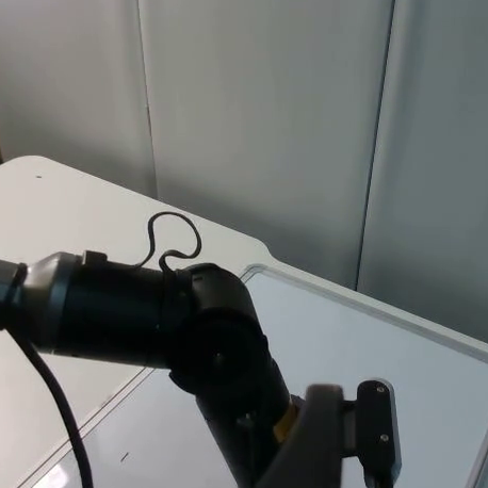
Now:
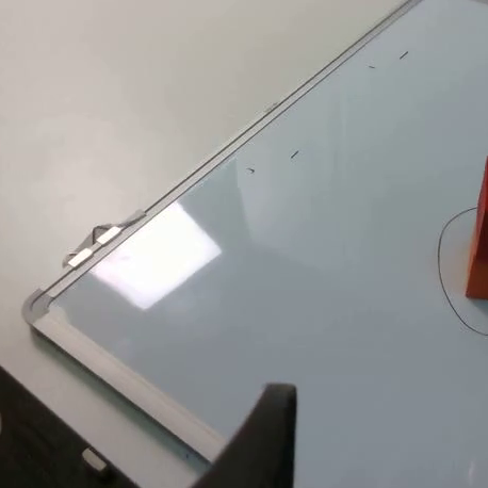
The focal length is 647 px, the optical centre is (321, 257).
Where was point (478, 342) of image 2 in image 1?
out of view
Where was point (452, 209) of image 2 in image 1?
out of view
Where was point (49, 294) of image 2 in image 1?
out of view
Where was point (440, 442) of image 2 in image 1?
out of view
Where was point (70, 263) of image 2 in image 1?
out of view
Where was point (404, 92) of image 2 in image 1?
hidden
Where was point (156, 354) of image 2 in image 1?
out of view
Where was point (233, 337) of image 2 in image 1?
out of view
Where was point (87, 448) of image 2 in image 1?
out of view
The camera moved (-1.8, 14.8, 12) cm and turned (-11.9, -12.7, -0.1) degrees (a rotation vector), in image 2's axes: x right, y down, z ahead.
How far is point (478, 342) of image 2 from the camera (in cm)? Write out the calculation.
Match in image 1: out of view, so can't triangulate
Depth ≈ 44.7 cm
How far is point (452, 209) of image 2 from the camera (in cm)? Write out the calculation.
Match in image 1: out of view, so can't triangulate
Depth ≈ 53.3 cm
